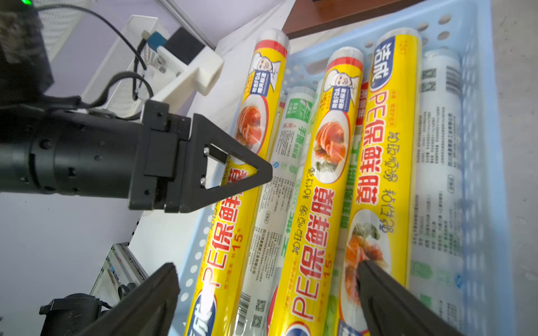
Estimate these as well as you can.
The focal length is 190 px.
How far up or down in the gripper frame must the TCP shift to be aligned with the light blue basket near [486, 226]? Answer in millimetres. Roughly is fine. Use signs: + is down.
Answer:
-17
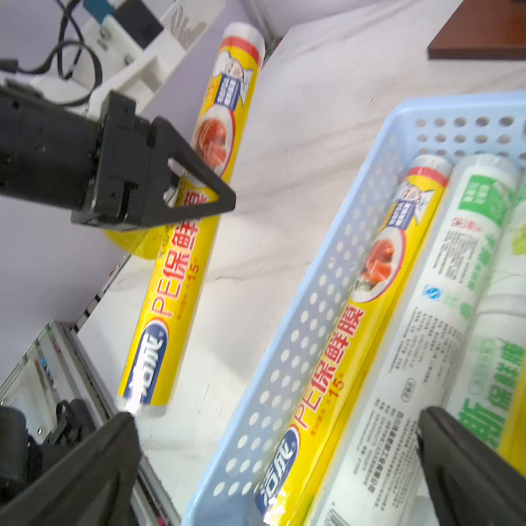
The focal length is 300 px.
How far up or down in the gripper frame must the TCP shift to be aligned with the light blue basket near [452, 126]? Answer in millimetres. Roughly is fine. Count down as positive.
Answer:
-70
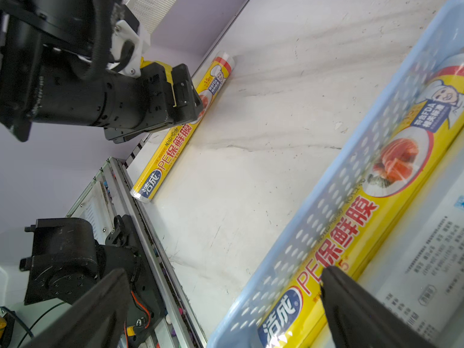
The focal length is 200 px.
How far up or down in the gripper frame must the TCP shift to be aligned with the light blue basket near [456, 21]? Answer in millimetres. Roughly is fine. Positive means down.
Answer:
-110
